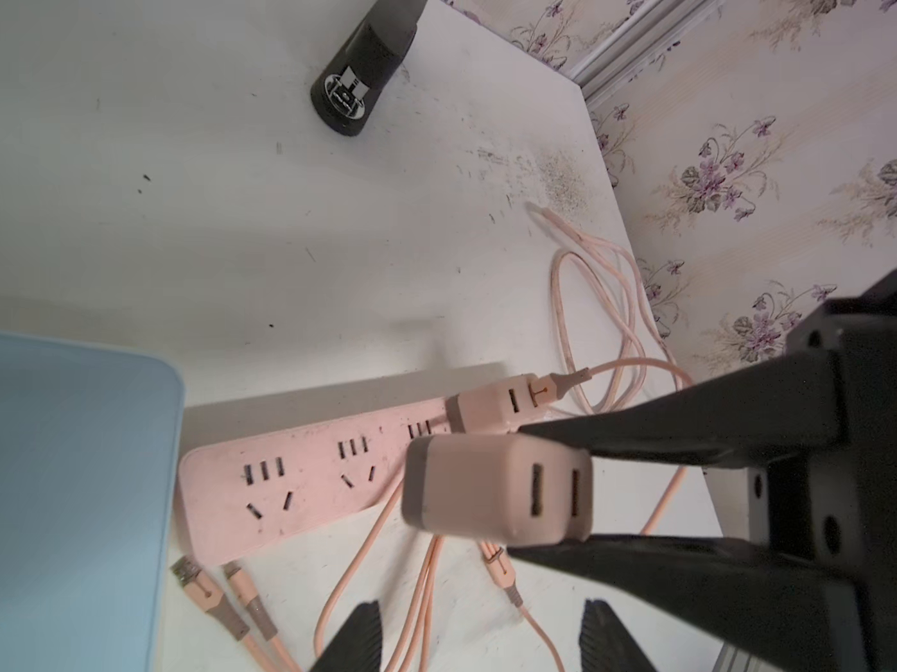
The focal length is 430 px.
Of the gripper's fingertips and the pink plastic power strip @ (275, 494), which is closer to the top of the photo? The pink plastic power strip @ (275, 494) is closer to the top edge than the gripper's fingertips.
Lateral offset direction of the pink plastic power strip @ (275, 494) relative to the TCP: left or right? Looks like left.
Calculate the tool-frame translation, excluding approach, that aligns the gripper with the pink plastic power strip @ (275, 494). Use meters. It's 0.090 m to the left and 0.038 m down in the gripper's frame.
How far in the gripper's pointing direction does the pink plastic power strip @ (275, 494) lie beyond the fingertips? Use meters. Close to 0.083 m.
